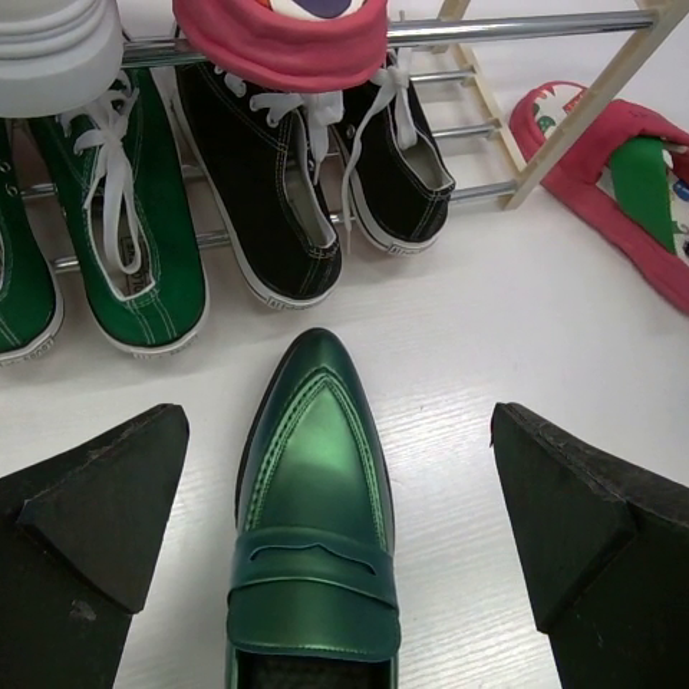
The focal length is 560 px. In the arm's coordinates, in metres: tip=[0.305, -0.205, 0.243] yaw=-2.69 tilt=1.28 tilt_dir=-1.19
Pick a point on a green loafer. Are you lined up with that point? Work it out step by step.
Green loafer: at (315, 533)
Spot straight below the gripper: (276, 498)
Error right in the picture ≈ 0.020 m
Error up in the picture ≈ -0.019 m
Picture right, in the arm's axes = (cos(yaw), sin(yaw)) = (cos(-2.69), sin(-2.69)) = (-0.900, -0.436)
Picture up, in the arm's axes = (-sin(yaw), cos(yaw)) = (0.436, -0.900)
Move = error right · picture right + error up · picture up = 0.020 · (-0.900, -0.436) + (-0.019) · (0.436, -0.900) = (-0.026, 0.008) m
Target = tip + move = (0.305, -0.205) + (-0.026, 0.008) = (0.279, -0.197) m
Distance to move = √((-0.026)² + 0.008²) = 0.027 m
Lined up (within 0.02 m)? 0.027 ≥ 0.02, so no
